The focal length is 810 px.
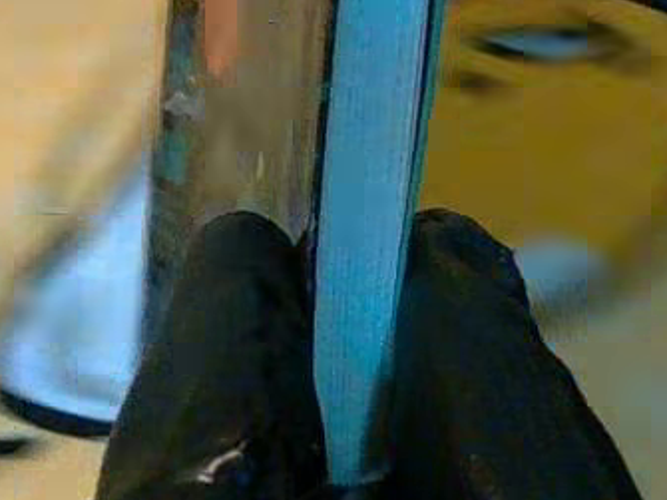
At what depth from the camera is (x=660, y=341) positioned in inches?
7.40

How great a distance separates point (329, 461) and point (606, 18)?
0.194m

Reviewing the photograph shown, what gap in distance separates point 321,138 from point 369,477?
0.031m

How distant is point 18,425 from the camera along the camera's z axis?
8.26 inches

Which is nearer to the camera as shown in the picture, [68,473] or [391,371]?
[391,371]

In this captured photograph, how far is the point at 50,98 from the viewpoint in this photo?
25.9cm

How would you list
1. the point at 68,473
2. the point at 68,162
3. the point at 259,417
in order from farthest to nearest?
the point at 68,162
the point at 68,473
the point at 259,417

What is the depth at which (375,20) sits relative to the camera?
0.226ft

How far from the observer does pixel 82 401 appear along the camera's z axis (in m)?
0.208

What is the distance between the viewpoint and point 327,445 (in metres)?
0.074

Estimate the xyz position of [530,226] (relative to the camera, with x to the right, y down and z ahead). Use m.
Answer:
(0.048, -0.006, 0.204)

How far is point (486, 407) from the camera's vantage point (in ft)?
0.211

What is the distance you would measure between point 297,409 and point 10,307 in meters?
0.182

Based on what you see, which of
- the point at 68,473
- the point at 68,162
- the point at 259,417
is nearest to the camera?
the point at 259,417

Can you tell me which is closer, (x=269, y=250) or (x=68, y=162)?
(x=269, y=250)

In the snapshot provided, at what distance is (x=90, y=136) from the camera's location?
245 millimetres

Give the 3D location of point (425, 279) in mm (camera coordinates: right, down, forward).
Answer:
(8, 3, 76)

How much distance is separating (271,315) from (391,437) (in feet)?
0.053

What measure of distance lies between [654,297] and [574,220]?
25 millimetres

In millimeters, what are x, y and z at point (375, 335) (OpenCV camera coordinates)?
(4, 8, 74)

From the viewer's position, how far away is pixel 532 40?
9.06 inches

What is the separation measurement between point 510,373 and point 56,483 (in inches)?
6.53
